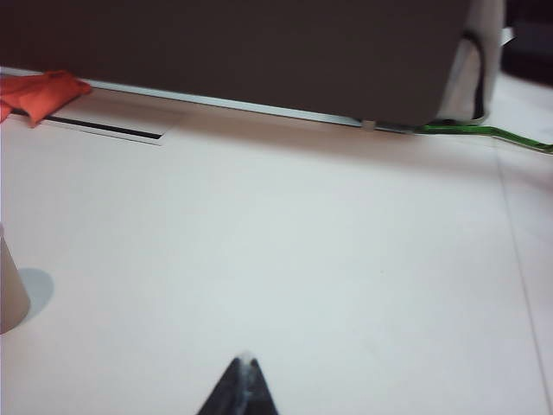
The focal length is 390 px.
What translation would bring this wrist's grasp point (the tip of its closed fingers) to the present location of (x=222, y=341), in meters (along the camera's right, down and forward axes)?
(-0.045, 0.086, 0.261)

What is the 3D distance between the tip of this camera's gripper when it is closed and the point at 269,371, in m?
0.262

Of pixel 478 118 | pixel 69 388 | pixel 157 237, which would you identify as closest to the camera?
pixel 69 388

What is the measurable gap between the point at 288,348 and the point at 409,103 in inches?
17.15

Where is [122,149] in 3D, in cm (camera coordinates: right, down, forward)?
(-24.7, -8.9, 61.1)

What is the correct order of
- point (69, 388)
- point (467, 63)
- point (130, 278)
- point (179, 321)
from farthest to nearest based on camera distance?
point (467, 63) > point (130, 278) > point (179, 321) > point (69, 388)

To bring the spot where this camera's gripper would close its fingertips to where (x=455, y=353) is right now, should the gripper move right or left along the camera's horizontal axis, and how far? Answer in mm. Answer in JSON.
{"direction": "right", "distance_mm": 165}

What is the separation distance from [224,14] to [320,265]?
16.58 inches

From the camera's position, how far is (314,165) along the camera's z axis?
584 millimetres

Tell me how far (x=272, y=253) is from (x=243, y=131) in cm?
28.7

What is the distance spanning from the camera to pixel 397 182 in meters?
0.554

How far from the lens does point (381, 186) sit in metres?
0.546

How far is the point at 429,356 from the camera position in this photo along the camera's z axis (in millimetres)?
350

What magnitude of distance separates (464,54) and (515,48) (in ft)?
1.186

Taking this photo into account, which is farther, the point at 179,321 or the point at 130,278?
the point at 130,278

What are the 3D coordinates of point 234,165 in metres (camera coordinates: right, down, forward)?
(-0.069, -0.060, 0.581)

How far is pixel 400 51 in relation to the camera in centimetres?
57.1

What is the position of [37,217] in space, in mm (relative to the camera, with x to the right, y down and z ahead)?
(-300, 14, 485)

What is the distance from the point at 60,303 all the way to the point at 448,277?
396mm

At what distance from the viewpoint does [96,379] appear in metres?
0.328

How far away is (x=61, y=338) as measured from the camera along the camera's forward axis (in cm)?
35.7

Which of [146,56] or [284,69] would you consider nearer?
[284,69]

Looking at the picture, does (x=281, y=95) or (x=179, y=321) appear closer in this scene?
(x=179, y=321)

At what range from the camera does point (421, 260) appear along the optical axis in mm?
439

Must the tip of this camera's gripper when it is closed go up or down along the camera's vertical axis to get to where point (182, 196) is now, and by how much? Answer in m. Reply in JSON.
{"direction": "up", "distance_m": 0.050}

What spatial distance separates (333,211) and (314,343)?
19.1cm

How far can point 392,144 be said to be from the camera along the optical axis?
0.635m
